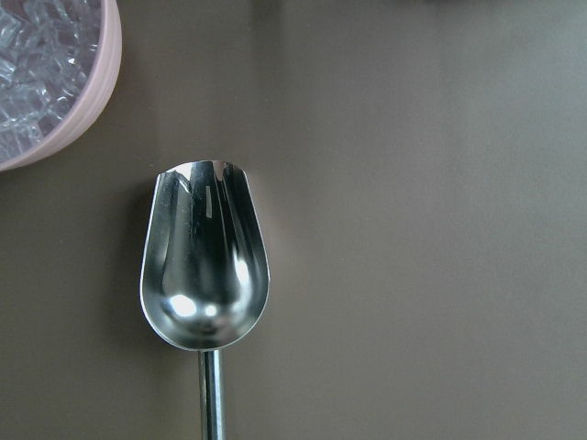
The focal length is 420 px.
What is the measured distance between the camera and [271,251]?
1.177 ft

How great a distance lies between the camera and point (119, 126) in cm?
35.7

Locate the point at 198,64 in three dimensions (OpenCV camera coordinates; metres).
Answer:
(-0.080, -0.129, 0.354)

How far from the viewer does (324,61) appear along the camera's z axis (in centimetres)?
35.2

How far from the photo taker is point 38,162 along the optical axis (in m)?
0.358

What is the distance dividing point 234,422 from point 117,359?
11.3 centimetres

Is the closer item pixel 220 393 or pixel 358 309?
pixel 220 393

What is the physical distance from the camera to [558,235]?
35.5cm

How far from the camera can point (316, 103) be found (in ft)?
1.160

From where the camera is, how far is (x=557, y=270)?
356 millimetres

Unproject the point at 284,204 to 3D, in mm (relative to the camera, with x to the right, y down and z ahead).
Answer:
(-8, -12, 357)

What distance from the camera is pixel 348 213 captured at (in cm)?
35.6

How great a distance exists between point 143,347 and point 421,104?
31.2 centimetres

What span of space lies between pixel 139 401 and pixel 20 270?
0.151 metres

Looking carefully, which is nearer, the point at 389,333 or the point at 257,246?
the point at 257,246

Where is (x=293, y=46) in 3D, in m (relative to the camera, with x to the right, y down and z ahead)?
(-0.001, -0.143, 0.352)

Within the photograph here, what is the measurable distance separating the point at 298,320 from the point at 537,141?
25.0 centimetres

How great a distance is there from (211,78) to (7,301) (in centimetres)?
25.8

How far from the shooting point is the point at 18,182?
35.9cm

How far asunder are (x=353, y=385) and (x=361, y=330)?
0.048 meters
